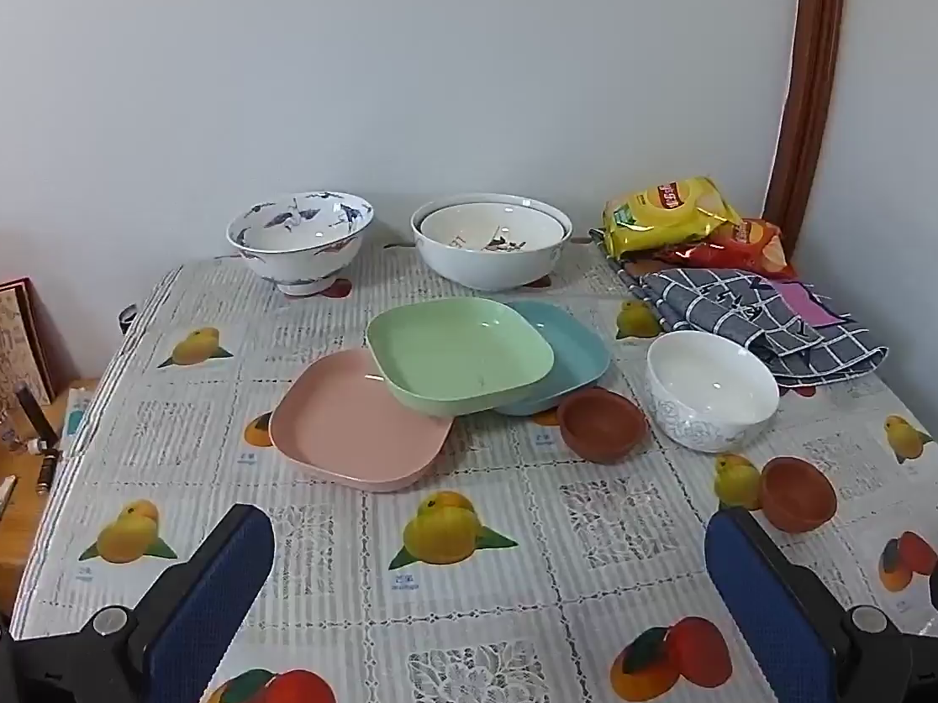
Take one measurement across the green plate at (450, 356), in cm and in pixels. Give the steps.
True size ≈ 14.0 cm
Opposite edges: (380, 369), (545, 340)
Size in pixels = sqrt((545 - 380)^2 + (369 - 340)^2) = 168 px
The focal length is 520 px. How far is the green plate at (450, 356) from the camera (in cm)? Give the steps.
Depth = focal length * true size / size in pixels = 520 * 14.0 / 168 = 43.3 cm
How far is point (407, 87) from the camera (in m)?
0.602
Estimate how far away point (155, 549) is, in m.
0.303
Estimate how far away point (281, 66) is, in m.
0.548
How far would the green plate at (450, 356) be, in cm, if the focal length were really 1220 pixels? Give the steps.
Depth = focal length * true size / size in pixels = 1220 * 14.0 / 168 = 101.7 cm
